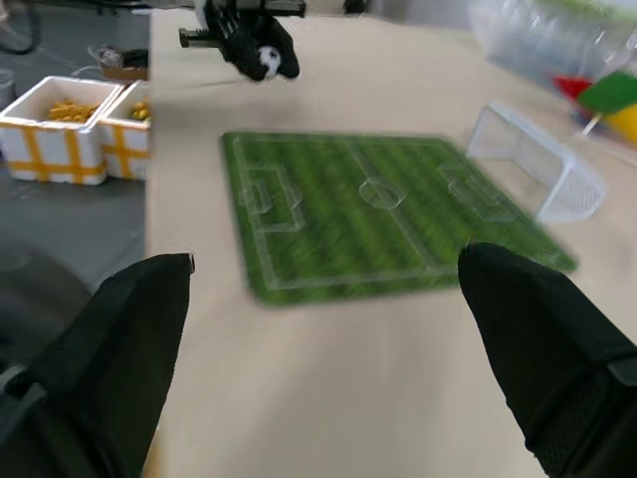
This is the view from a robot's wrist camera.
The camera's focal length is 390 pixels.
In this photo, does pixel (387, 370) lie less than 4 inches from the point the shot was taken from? No
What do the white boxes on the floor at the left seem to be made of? They look like they are made of white polystyrene foam, with yellow tape around them.
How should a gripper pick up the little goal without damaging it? Grip it gently by its white frame and avoid snagging or squashing the netting.
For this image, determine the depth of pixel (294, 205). About 10.6 inches
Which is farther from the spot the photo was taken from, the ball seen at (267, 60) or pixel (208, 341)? The ball seen at (267, 60)
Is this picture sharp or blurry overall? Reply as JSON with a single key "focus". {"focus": "blurry"}
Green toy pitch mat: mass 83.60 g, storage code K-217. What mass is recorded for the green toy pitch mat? The recorded mass of the green toy pitch mat is 83.60 g.
